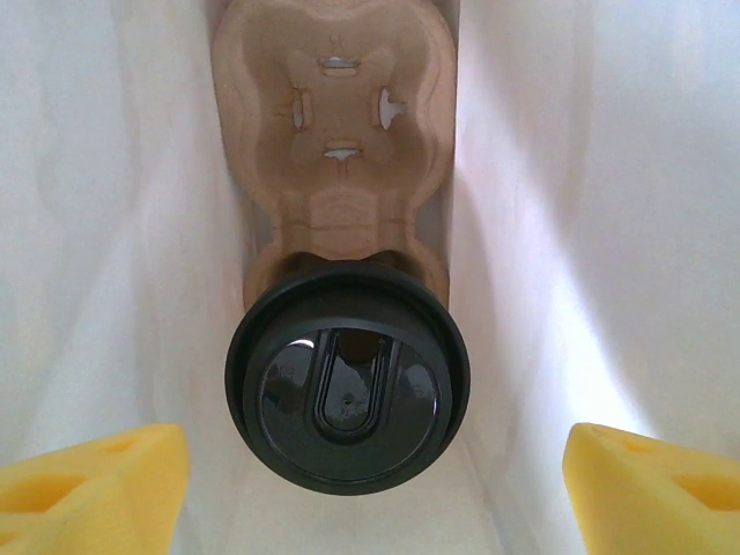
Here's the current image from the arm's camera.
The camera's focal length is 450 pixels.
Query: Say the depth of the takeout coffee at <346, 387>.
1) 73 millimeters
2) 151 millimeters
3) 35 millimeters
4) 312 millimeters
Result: 2)
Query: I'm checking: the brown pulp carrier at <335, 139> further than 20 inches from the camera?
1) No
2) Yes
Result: 1)
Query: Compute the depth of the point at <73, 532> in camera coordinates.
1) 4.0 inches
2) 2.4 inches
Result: 2)
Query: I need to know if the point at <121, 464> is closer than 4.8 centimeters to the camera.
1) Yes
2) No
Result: 2)
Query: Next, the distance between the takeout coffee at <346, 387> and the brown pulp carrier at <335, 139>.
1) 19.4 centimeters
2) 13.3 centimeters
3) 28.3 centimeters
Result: 2)
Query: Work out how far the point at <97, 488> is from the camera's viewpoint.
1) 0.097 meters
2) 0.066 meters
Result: 2)
